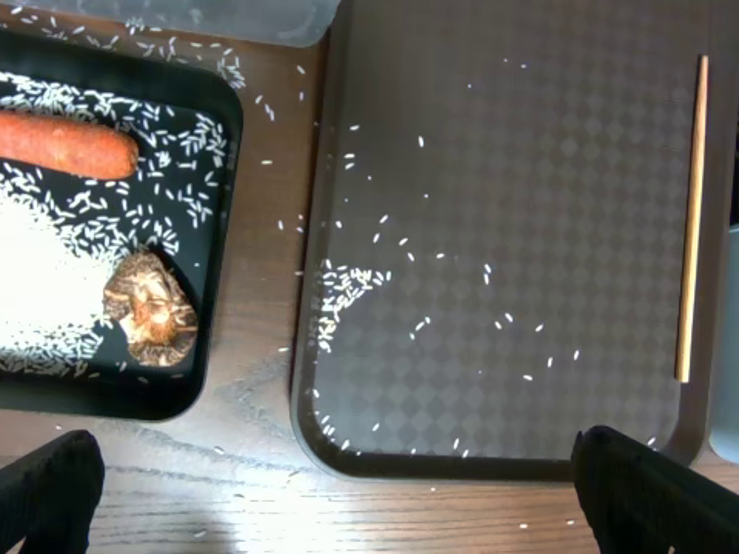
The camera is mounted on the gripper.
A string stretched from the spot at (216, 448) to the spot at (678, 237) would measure 35.3 centimeters.
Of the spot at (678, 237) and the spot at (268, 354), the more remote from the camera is the spot at (678, 237).
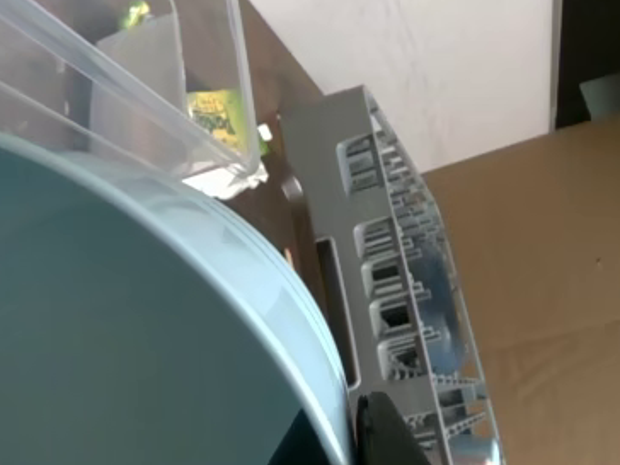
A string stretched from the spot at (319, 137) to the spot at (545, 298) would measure 70.0 centimeters.
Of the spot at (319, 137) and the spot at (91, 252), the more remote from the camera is the spot at (319, 137).
